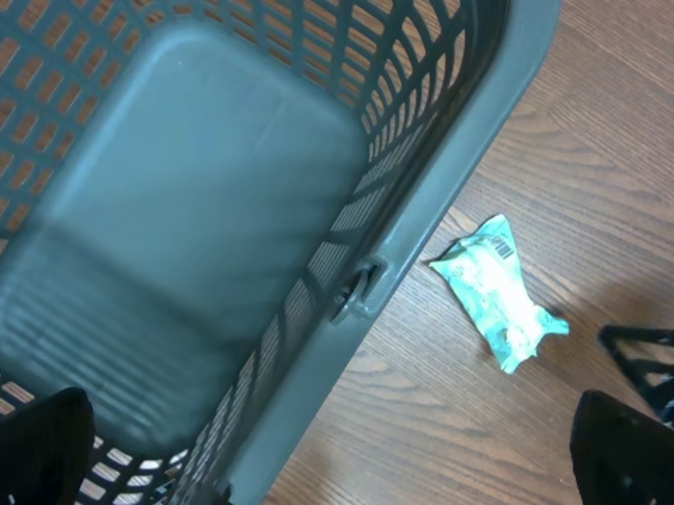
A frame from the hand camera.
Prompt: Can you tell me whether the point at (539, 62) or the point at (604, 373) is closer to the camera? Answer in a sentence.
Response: Between the point at (539, 62) and the point at (604, 373), the one that comes first in depth is the point at (539, 62).

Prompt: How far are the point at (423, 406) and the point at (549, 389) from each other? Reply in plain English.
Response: Straight-line distance, the point at (423, 406) to the point at (549, 389): 123 millimetres.

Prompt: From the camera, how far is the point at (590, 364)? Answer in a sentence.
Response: Measured from the camera, the point at (590, 364) is 441 millimetres away.

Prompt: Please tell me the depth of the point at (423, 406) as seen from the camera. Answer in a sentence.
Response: The distance between the lens and the point at (423, 406) is 437 millimetres.

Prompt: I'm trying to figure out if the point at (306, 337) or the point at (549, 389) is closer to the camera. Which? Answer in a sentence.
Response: Between the point at (549, 389) and the point at (306, 337), the nearer to the camera turns out to be the point at (306, 337).

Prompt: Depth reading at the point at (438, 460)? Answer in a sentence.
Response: As far as I can tell, the point at (438, 460) is 436 millimetres from the camera.

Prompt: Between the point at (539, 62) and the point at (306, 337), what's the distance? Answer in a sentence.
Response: Going straight from the point at (539, 62) to the point at (306, 337) covers 128 millimetres.

